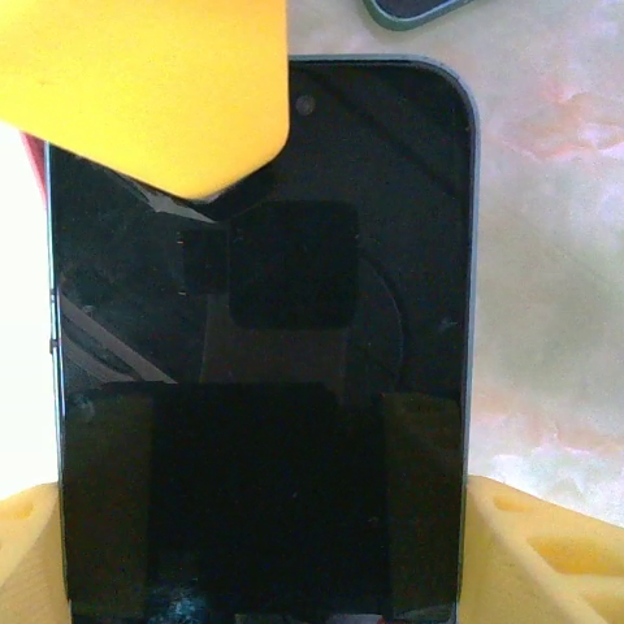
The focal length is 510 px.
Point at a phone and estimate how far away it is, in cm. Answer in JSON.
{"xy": [259, 341], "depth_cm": 8.3}
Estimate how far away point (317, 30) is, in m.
0.17
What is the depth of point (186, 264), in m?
0.08
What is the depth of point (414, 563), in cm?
8.5
